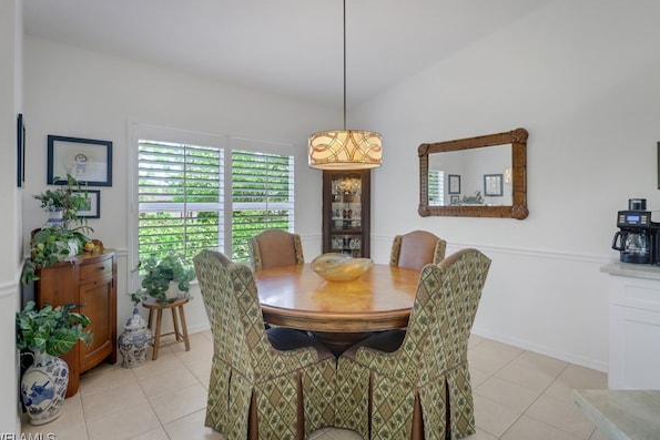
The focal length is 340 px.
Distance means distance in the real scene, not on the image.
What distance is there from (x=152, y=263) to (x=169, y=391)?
1071mm

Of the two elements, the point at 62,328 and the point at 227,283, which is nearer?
the point at 227,283

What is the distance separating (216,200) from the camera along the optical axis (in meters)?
3.68

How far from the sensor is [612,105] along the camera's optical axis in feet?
8.82

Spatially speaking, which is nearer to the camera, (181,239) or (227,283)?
(227,283)

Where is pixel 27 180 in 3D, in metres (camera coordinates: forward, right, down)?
(2.68, -2.33, -0.31)

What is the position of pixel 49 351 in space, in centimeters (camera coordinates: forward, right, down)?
(201, -161, 76)

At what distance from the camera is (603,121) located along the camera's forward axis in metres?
2.73

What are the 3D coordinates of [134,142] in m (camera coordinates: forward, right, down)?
(3.15, -1.78, -0.71)

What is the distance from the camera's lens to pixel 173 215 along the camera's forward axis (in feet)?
11.1

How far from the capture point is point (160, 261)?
3.18m

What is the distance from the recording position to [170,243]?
11.1 ft

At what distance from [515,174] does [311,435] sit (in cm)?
275

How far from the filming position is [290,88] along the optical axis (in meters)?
4.00

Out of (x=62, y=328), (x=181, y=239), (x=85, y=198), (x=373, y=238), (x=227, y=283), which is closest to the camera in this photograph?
(x=227, y=283)

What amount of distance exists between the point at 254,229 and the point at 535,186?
2915 mm

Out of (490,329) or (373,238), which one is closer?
(490,329)

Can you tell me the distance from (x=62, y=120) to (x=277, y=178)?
6.87 ft

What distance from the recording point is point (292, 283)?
2.33 metres

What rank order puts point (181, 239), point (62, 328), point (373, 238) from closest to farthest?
point (62, 328), point (181, 239), point (373, 238)

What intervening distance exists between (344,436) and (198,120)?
3103mm

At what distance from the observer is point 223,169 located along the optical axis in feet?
12.2

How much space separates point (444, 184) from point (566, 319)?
1.68 m
